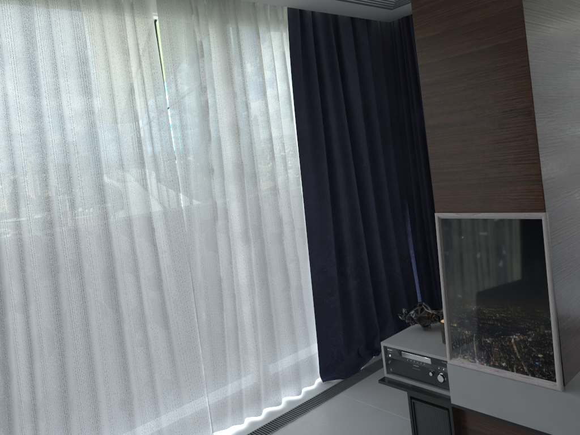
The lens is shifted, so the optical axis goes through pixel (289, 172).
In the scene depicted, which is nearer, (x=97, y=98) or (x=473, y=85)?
(x=473, y=85)

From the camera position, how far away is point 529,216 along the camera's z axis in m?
2.01

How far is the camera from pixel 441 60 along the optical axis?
7.35 feet

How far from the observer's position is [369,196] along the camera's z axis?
12.4ft

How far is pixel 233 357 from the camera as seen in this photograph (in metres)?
2.97

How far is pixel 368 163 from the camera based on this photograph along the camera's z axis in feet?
12.4

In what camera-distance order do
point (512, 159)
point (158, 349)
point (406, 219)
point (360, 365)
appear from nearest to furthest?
1. point (512, 159)
2. point (158, 349)
3. point (360, 365)
4. point (406, 219)

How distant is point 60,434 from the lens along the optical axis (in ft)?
7.57

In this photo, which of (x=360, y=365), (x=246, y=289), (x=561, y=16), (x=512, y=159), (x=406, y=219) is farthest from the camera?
(x=406, y=219)

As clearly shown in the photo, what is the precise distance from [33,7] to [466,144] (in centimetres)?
208

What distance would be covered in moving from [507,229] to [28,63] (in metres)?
2.24

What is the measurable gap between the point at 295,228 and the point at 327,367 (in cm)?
100

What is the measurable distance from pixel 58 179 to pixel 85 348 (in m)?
0.82

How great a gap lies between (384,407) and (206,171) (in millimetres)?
1759

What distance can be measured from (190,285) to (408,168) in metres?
2.14

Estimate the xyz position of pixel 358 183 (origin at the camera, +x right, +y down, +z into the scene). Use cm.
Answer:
(52, 8, 380)

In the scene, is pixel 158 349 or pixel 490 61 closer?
pixel 490 61

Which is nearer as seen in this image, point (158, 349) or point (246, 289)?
point (158, 349)

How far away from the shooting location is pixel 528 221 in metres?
2.03

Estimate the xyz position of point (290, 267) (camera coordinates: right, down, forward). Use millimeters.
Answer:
(6, 628, 3337)

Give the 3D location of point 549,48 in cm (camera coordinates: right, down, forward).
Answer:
(109, -52, 211)

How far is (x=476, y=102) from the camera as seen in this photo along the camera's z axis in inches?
84.3

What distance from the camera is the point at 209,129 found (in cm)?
288
